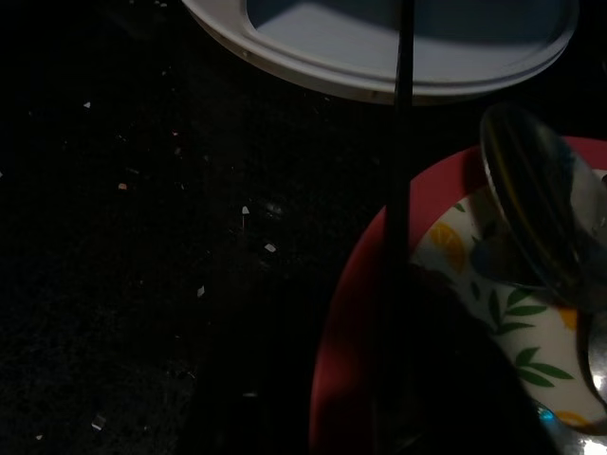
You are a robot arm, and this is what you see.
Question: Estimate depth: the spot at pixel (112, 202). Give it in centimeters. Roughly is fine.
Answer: The spot at pixel (112, 202) sits 14 centimetres from the camera.

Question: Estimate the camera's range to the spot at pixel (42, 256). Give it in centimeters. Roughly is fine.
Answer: The distance from the camera to the spot at pixel (42, 256) comes out to 12 centimetres.

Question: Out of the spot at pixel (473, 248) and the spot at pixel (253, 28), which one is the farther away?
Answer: For the spot at pixel (473, 248) versus the spot at pixel (253, 28), the deeper object is the spot at pixel (253, 28).

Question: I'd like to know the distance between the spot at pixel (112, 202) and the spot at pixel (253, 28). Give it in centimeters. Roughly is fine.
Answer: The 3D distance between the spot at pixel (112, 202) and the spot at pixel (253, 28) comes to 10 centimetres.

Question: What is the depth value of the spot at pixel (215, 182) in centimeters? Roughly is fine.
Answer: In camera coordinates, the spot at pixel (215, 182) has a depth of 14 centimetres.

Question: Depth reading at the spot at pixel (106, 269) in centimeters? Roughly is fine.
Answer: The image puts the spot at pixel (106, 269) at a depth of 12 centimetres.

